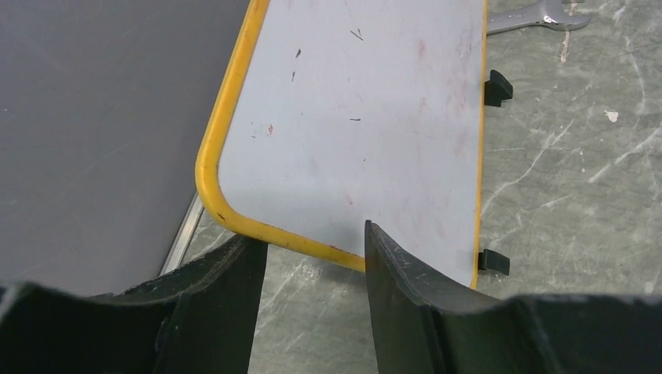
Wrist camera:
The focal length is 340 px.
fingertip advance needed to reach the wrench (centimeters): 26
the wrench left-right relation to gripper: right
